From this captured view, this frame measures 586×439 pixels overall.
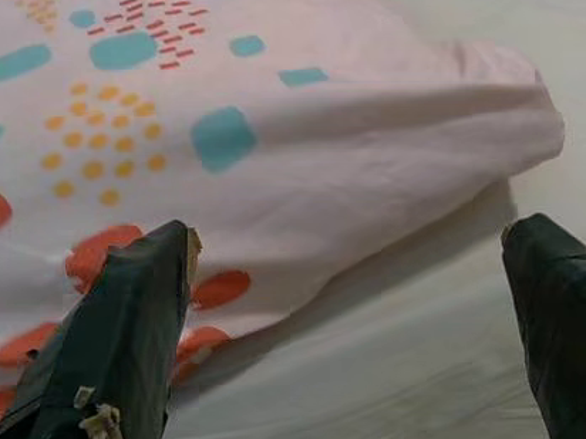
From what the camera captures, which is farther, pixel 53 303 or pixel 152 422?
pixel 53 303

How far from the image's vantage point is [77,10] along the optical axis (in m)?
0.293

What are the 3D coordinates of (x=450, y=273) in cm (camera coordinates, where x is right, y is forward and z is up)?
(8.3, 30.9, -2.8)

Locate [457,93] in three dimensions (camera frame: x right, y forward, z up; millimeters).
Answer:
(76, 267, 59)

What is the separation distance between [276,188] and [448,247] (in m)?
0.115

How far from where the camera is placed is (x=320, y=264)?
0.275 m

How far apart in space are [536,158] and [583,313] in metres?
0.249

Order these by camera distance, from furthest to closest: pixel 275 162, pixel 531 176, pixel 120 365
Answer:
pixel 531 176 > pixel 275 162 > pixel 120 365

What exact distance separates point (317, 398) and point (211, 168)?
0.420ft

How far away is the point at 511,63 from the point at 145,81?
7.00 inches

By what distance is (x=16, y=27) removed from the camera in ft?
0.917

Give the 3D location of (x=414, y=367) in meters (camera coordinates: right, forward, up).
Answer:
(0.062, 0.303, -0.075)

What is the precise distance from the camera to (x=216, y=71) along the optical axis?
0.860 ft

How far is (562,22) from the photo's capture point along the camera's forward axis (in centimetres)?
50.4

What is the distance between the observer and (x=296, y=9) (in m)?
0.302

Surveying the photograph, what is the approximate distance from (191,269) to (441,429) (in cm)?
26.9

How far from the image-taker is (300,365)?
28.8 cm

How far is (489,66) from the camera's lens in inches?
10.94

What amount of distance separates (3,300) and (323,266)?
140mm

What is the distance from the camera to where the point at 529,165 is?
0.307 meters

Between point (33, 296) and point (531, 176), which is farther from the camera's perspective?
point (531, 176)

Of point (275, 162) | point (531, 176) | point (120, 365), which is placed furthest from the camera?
point (531, 176)
